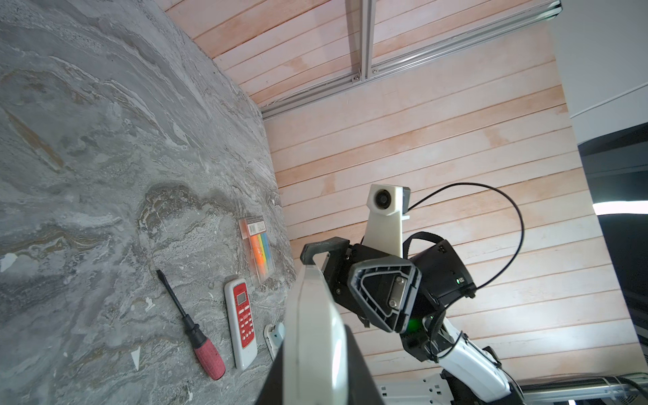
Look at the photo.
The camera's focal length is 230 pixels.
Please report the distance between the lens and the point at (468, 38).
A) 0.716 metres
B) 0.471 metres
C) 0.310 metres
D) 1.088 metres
A
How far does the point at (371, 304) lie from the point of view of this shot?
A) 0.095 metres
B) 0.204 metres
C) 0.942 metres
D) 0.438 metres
B
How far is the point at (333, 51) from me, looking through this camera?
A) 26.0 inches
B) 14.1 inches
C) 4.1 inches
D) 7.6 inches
A
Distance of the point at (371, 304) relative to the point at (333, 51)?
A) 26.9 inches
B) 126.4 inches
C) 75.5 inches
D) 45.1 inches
A
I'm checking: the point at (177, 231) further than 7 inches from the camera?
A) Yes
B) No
A
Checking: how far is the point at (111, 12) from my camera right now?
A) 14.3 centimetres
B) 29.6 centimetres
B
